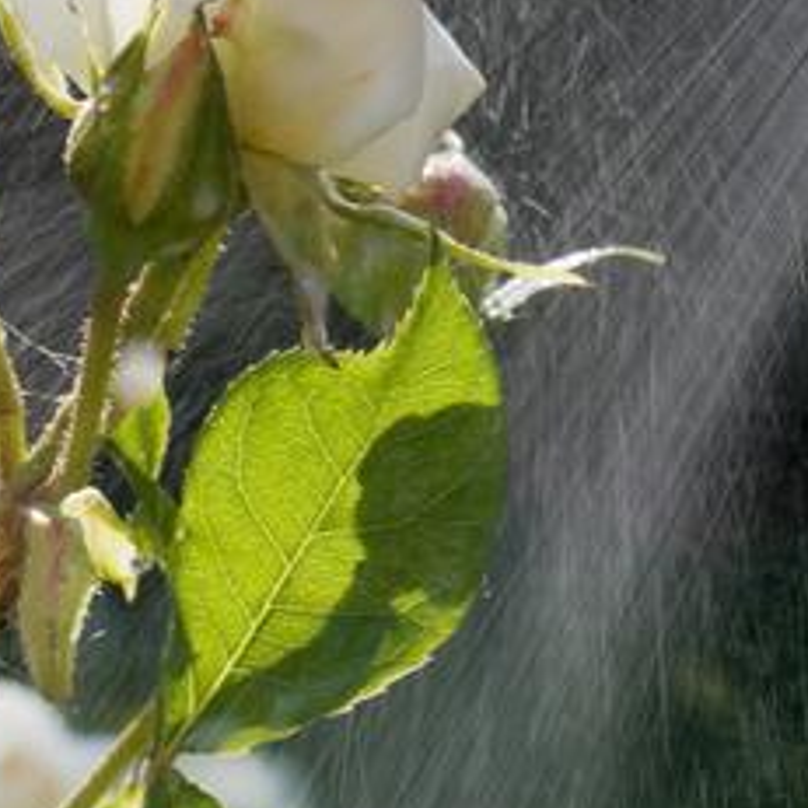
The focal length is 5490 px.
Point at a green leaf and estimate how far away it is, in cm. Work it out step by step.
Pixel: (334, 526)
Opposite edges: (201, 746), (466, 306)
Size in the image = √((466 - 201)² + (746 - 306)²) = 514 px
True size ≈ 4.7 cm
Distance from the camera = focal length · true size / size in the image = 5490 · 4.7 / 514 = 50.2 cm
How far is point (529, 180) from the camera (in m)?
0.76
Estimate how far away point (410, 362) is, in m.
0.49
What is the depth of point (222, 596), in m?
0.50
